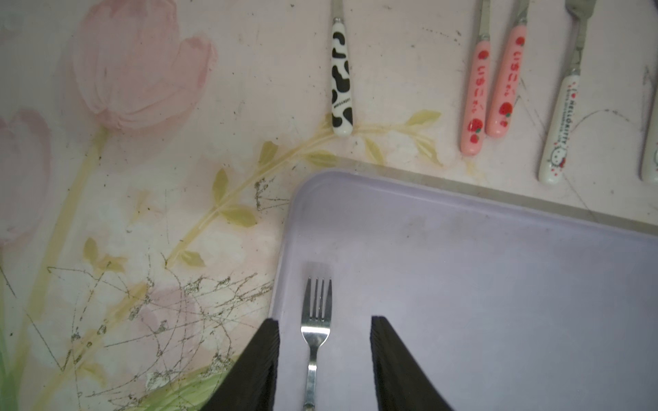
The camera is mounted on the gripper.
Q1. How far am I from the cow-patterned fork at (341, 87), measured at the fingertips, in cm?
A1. Looks like 15.3 centimeters.

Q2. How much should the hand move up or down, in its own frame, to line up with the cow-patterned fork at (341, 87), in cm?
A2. Go 8.0 centimeters up.

